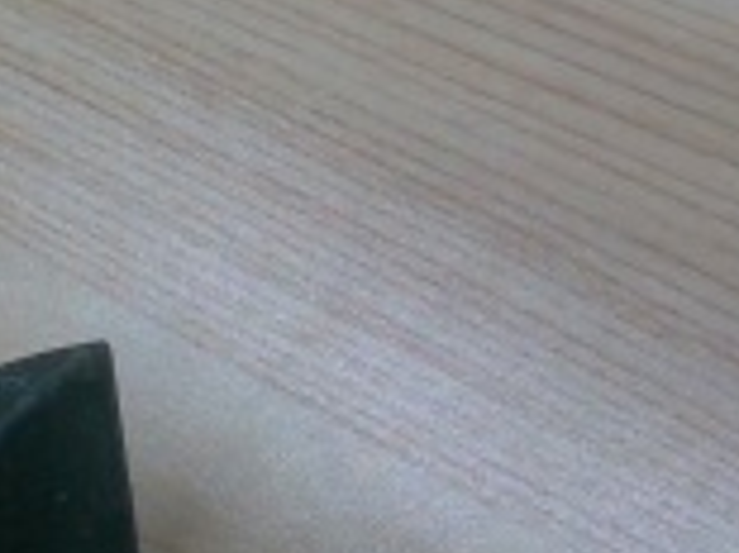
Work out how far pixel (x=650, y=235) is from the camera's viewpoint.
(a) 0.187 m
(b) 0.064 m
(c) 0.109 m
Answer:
(c)
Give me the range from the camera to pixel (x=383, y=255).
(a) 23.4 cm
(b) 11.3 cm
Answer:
(b)
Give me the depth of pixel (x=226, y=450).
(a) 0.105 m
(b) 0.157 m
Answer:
(a)
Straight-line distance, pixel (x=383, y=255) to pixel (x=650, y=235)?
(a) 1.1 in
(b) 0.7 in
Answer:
(a)
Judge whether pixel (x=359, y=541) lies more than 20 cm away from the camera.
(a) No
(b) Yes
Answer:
(a)
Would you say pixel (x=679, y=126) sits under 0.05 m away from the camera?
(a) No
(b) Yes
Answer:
(a)
